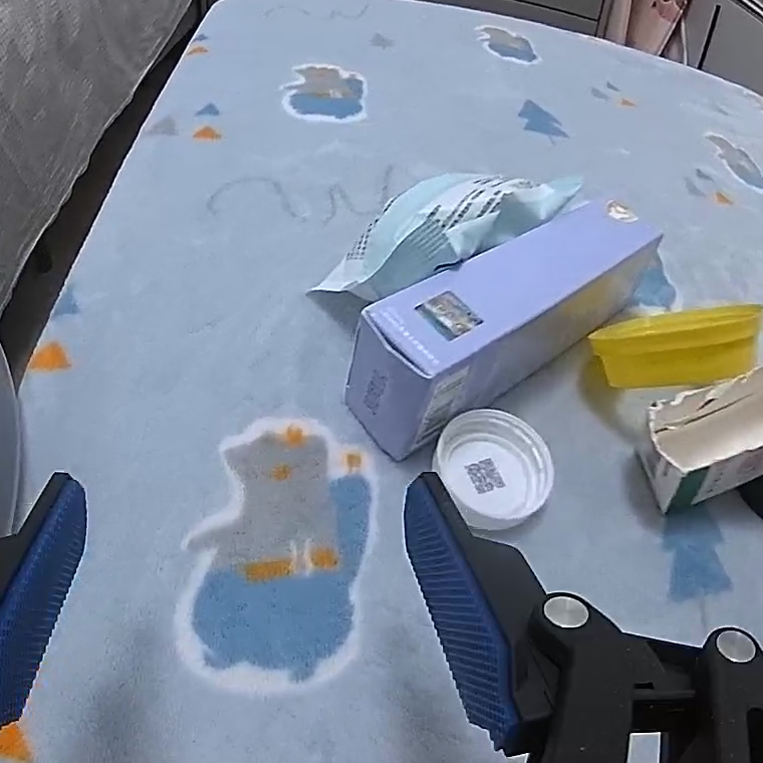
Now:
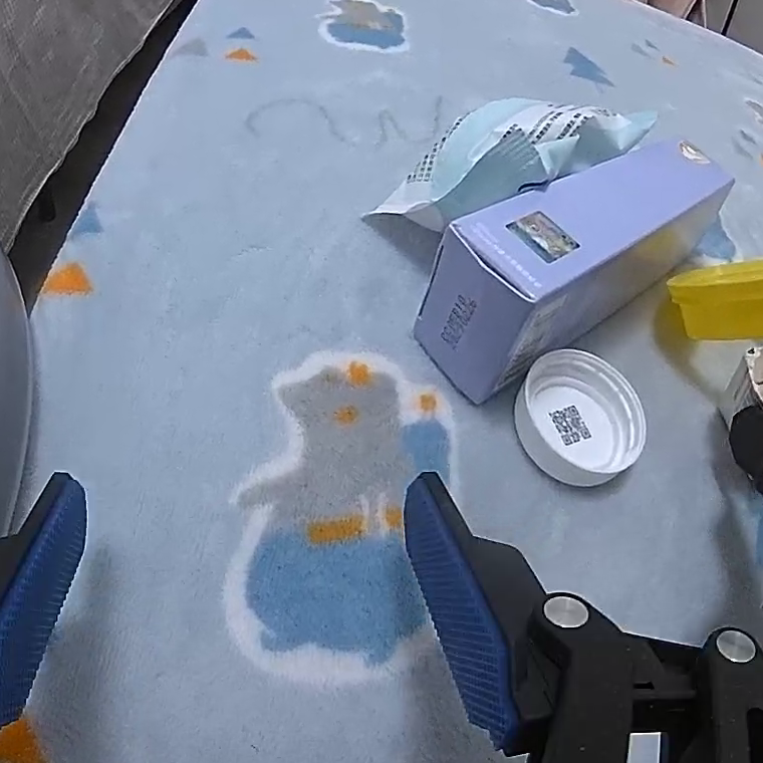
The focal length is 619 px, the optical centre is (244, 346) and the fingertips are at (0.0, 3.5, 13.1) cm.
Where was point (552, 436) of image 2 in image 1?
[465, 488]
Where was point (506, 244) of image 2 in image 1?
[412, 326]
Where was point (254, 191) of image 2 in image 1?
[211, 270]
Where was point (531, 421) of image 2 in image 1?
[443, 474]
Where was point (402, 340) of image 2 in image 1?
[333, 405]
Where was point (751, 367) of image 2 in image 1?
[653, 419]
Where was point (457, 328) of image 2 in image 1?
[375, 397]
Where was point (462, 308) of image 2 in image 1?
[377, 381]
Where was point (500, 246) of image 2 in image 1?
[406, 328]
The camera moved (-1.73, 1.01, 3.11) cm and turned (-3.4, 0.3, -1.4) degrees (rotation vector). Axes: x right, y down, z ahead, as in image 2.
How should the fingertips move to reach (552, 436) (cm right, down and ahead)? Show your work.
Same point in image 1: (465, 488)
Lens distortion: too large to triangulate
Depth ≈ 15.1 cm
Right of the camera ≈ 8.3 cm
Down from the camera ≈ 2.5 cm
Offset = (right, down, depth) - fingertips = (8.3, 2.5, 15.1) - (0.0, 3.5, 13.1) = (8.3, -1.0, 2.0) cm
Between the fingers? no
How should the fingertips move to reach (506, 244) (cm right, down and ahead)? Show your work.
Same point in image 1: (412, 326)
Lens distortion: too large to triangulate
Depth ≈ 14.2 cm
Right of the camera ≈ 6.5 cm
Down from the camera ≈ -2.5 cm
Offset = (right, down, depth) - fingertips = (6.5, -2.5, 14.2) - (0.0, 3.5, 13.1) = (6.5, -6.0, 1.1) cm
Between the fingers? no
